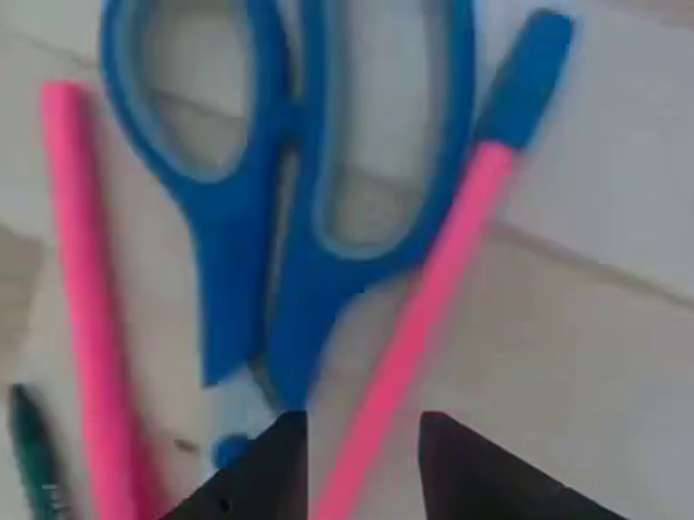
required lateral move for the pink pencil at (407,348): Right
